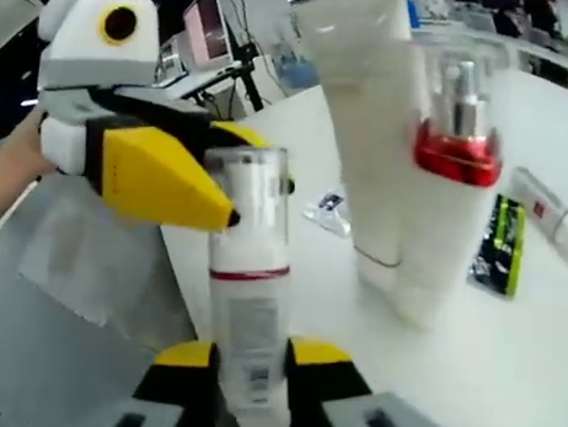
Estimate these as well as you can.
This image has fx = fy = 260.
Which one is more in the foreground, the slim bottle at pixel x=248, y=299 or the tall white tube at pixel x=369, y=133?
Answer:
The slim bottle
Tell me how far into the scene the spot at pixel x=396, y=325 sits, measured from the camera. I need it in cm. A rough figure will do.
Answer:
16 cm
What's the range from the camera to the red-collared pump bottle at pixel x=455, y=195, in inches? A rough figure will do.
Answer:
3 in
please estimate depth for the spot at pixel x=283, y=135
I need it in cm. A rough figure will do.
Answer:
45 cm
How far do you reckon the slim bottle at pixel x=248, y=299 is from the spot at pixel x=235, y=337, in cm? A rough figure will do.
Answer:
2 cm
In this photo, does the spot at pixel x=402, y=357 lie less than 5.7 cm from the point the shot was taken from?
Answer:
No
